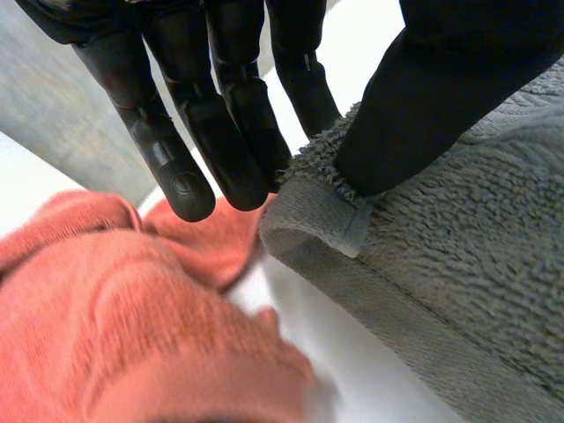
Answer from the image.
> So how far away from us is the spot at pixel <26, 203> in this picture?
It's about 447 mm away.
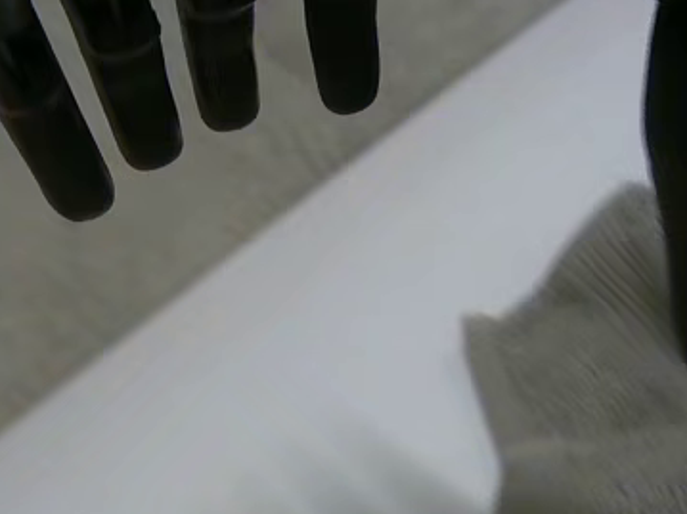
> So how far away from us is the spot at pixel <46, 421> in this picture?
It's about 570 mm away.
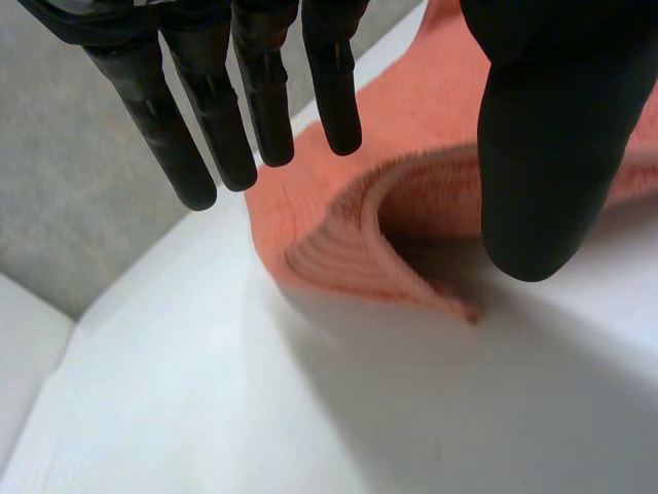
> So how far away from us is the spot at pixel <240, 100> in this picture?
It's about 612 mm away.
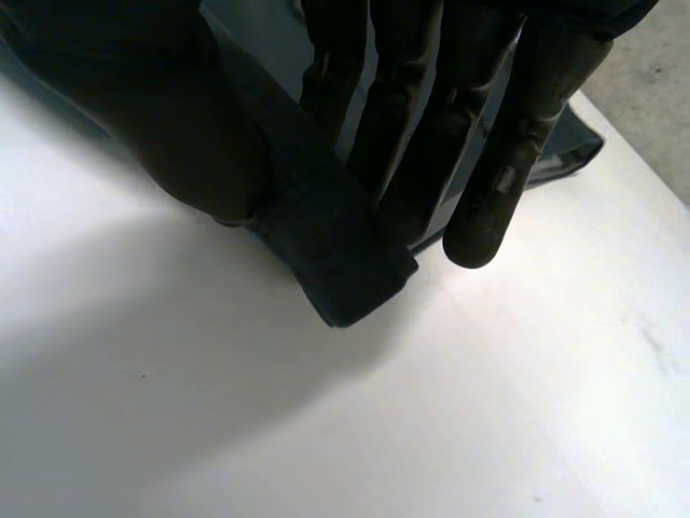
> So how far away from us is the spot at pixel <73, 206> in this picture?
It's about 138 mm away.
